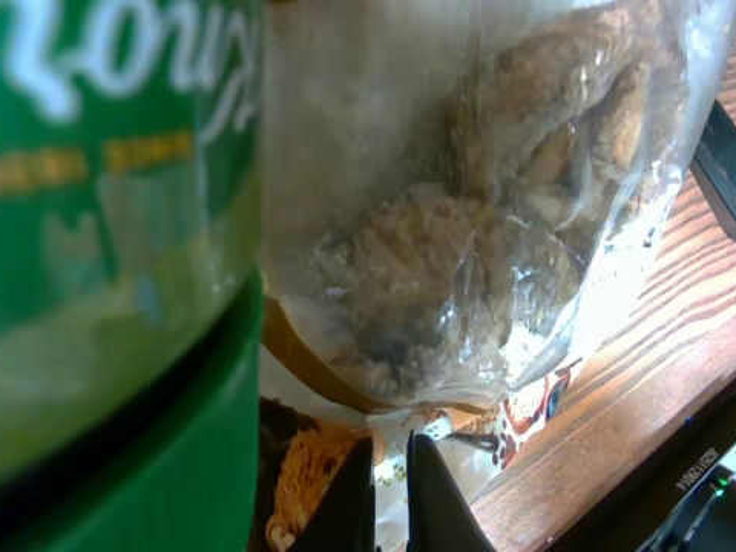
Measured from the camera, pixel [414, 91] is 0.090 meters away.
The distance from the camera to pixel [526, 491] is 0.207 meters.
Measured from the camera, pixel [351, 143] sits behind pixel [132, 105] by 0.023 meters.
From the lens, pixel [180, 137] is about 0.070 meters away.
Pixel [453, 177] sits 0.097 meters from the camera.
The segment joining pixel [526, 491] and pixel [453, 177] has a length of 0.164 meters.
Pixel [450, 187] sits 0.098 meters from the camera.
